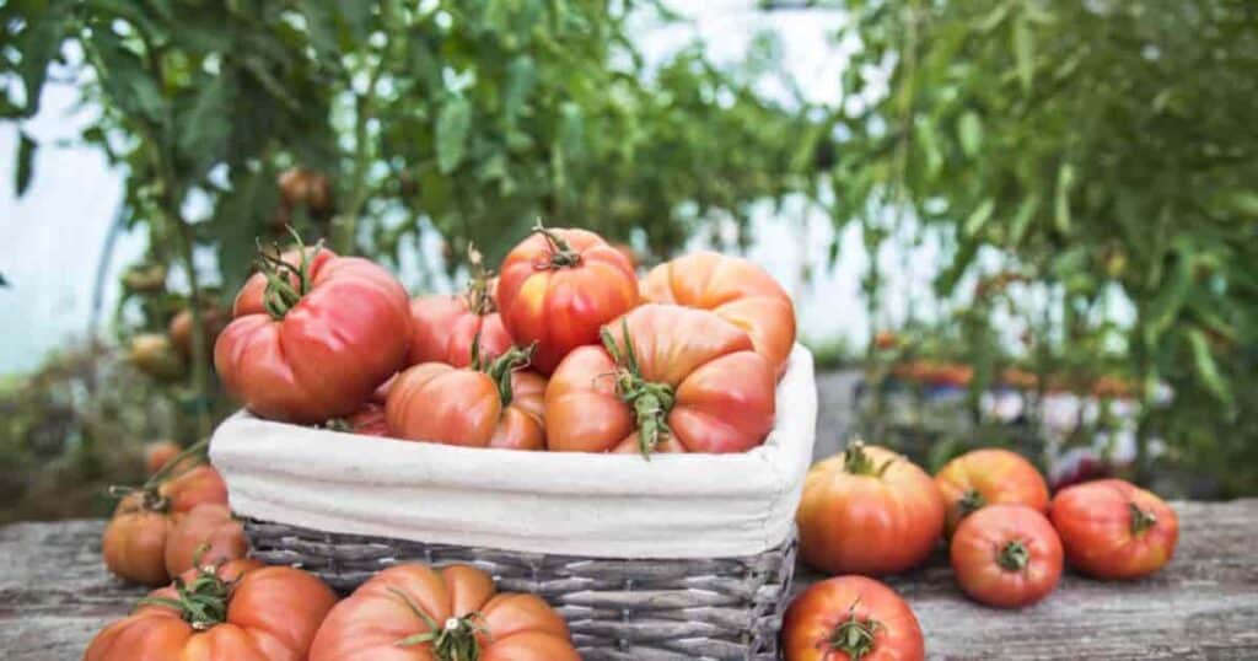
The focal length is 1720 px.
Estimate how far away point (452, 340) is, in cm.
91.8
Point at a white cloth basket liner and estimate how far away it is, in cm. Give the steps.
Pixel: (527, 487)
Opposite edges: (230, 487), (799, 492)
Apparent span = sqrt((799 - 230)^2 + (492 - 487)^2) = 569 px
True span: about 27.2 cm
Distance = focal length * true span / apparent span = 1720 * 27.2 / 569 = 82.2 cm
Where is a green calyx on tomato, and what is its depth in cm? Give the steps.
Pixel: (640, 393)
Opposite edges: (606, 327), (659, 444)
Apparent span = sqrt((659 - 606)^2 + (444 - 327)^2) = 128 px
True span: about 6.1 cm
Distance = focal length * true span / apparent span = 1720 * 6.1 / 128 = 82.0 cm
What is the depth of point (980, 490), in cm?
106.8
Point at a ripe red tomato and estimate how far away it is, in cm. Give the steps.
Pixel: (662, 387)
Opposite edges: (546, 399), (773, 376)
Apparent span = sqrt((773 - 546)^2 + (399 - 376)^2) = 228 px
True span: about 10.9 cm
Distance = focal length * true span / apparent span = 1720 * 10.9 / 228 = 82.2 cm
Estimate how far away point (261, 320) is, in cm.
87.2
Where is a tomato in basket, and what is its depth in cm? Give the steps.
Pixel: (312, 337)
Opposite edges: (224, 385), (403, 289)
Apparent span = sqrt((403 - 224)^2 + (385 - 289)^2) = 203 px
True span: about 10.2 cm
Distance = focal length * true span / apparent span = 1720 * 10.2 / 203 = 86.4 cm
